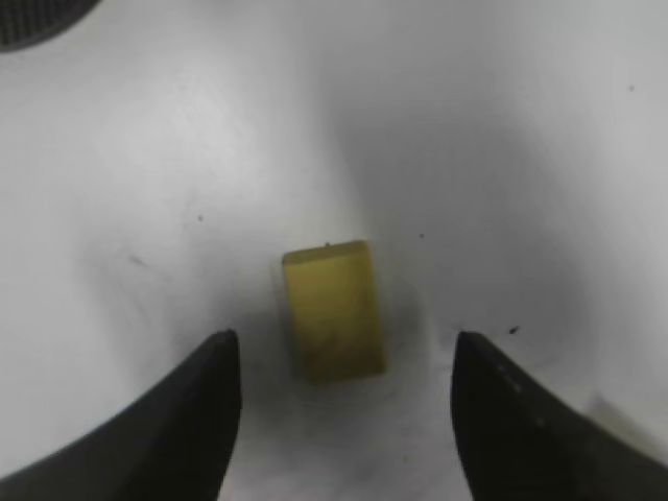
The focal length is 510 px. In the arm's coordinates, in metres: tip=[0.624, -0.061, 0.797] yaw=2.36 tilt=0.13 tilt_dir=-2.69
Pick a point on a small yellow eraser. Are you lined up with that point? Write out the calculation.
Small yellow eraser: pixel (332, 309)
Going straight down, the gripper lands at: (340, 337)
Gap right in the image ≈ -0.002 m
Gap up in the image ≈ 0.008 m
Image right, in the arm's axes = (cos(yaw), sin(yaw)) = (cos(2.36), sin(2.36)) = (-0.710, 0.704)
Image up, in the arm's axes = (-sin(yaw), cos(yaw)) = (-0.704, -0.710)
Move = gap right × image right + gap up × image up = -0.002 × (-0.710, 0.704) + 0.008 × (-0.704, -0.710) = (-0.004, -0.007) m
New position = tip + move = (0.624, -0.061) + (-0.004, -0.007) = (0.620, -0.068) m
Length of the move = √((-0.004)² + (-0.007)²) = 0.008 m
Lined up (within 0.02 m)? 0.008 < 0.02, so yes
